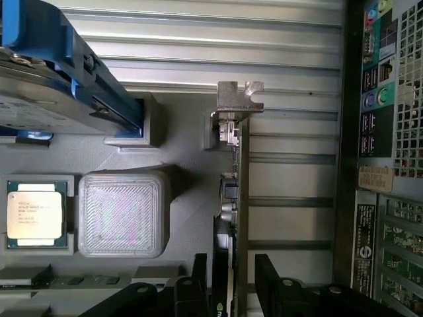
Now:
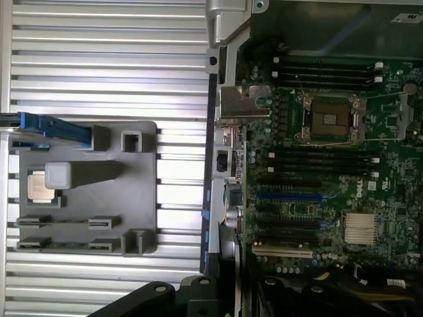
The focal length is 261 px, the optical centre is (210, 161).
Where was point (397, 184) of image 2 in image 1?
out of view
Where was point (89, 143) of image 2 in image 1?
[140, 130]
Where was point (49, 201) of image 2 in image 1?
[50, 243]
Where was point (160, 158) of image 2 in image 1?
[255, 161]
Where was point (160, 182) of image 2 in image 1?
[251, 203]
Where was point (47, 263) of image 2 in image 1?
out of view
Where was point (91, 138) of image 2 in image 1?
[144, 120]
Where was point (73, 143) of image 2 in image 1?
[105, 130]
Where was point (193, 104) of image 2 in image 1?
[313, 69]
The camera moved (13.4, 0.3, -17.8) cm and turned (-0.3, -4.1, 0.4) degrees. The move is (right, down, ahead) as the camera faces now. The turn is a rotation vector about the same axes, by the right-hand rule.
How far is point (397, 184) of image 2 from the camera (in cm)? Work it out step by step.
Match in image 1: out of view, so can't triangulate
Depth by eye: about 37.5 cm
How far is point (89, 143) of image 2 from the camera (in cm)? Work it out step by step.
Match in image 1: (140, 130)
Lens distortion: small
Without the rotation = (140, 130) rotated by (0.3, 4.1, -0.4) degrees = (159, 130)
Parallax in x = 159 - 89 = 70 px
Pixels from centre = 159 - 210 = -51 px
Depth = (focal length * move right - pixels from centre * move ahead) / parallax = (261 * 13.4 - (-51) * (-17.8)) / 70 = (3497.4 - 907.8) / 70 = 2589.6 / 70 = 37.0 cm
